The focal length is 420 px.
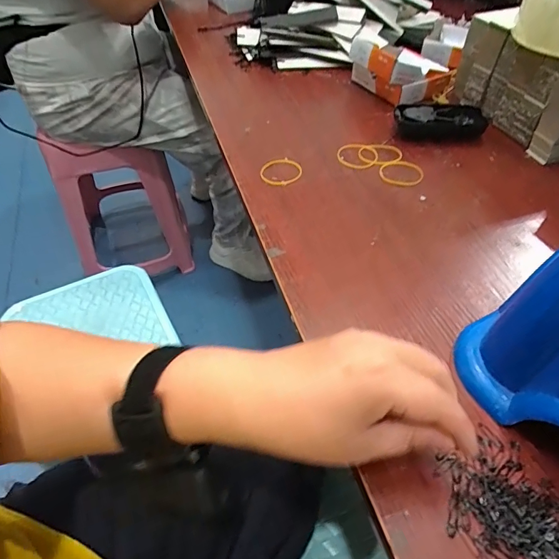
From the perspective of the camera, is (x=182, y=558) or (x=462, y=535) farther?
(x=182, y=558)

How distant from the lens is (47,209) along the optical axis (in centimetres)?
160.1

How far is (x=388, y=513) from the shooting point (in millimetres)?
246

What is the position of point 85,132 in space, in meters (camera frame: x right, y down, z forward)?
(-0.444, -0.336, 0.967)

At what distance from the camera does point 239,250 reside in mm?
1323

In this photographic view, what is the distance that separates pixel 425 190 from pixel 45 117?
0.889 m

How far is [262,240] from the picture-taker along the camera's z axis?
41.3 cm

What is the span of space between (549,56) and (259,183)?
349 mm

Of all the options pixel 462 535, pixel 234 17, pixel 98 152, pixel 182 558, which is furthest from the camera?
pixel 98 152

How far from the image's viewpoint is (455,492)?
0.837 feet

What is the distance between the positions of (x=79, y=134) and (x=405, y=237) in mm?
861

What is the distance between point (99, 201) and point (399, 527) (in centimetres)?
158.0

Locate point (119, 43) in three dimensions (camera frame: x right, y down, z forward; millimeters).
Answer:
(-327, -483, 862)

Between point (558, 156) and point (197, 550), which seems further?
point (558, 156)

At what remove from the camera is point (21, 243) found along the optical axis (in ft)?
5.611

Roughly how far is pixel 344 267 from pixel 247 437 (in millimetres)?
200

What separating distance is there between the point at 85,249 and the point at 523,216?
1203 millimetres

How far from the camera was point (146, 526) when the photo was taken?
0.318m

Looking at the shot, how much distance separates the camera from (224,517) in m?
0.337

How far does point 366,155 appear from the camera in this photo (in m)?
0.516

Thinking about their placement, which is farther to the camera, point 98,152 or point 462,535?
point 98,152

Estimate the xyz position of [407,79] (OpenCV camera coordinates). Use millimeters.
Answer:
(173, -270, 571)

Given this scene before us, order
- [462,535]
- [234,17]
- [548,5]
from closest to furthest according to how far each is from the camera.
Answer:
[462,535] → [548,5] → [234,17]
